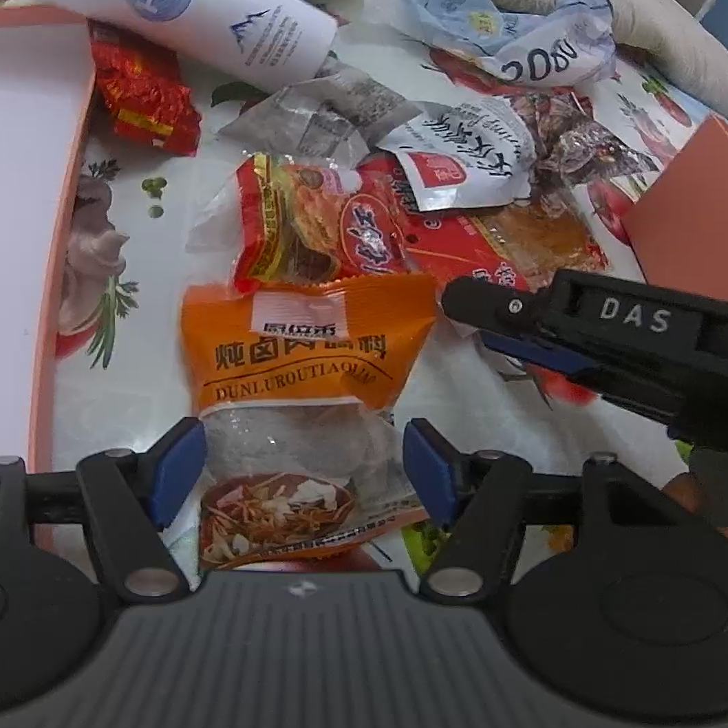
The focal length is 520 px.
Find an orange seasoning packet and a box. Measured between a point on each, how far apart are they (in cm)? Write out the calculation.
Orange seasoning packet: at (300, 376), depth ≈ 15.9 cm
Box: at (724, 226), depth ≈ 24.2 cm
Offset across the image ≈ 27.8 cm
Depth offset = 24.2 − 15.9 = 8.3 cm
Straight-line distance = √(offset across the image² + depth offset²) = √(27.8² + 8.3²) = 29.0 cm
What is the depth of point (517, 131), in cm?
27.1
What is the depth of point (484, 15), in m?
0.388
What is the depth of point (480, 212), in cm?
26.0
